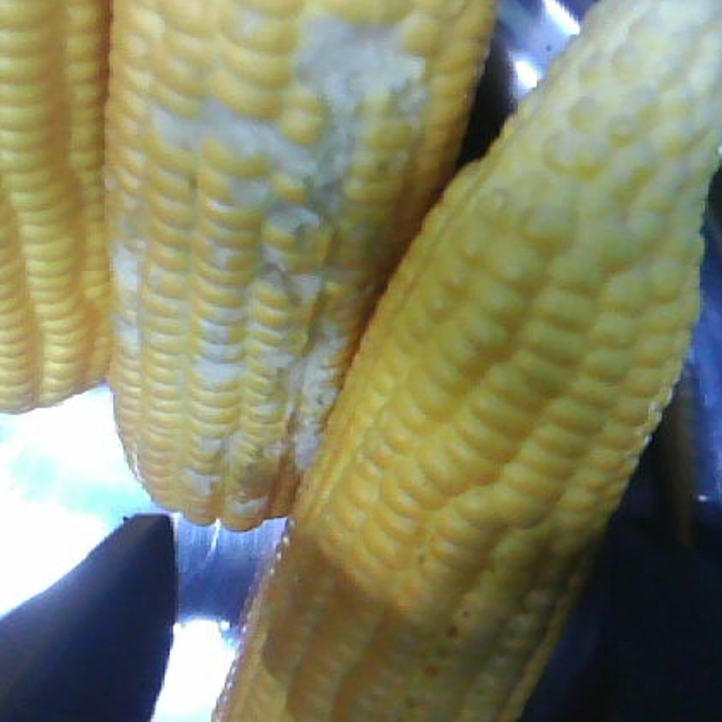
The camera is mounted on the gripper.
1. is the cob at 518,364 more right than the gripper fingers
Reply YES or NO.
YES
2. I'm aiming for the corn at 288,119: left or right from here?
The answer is left.
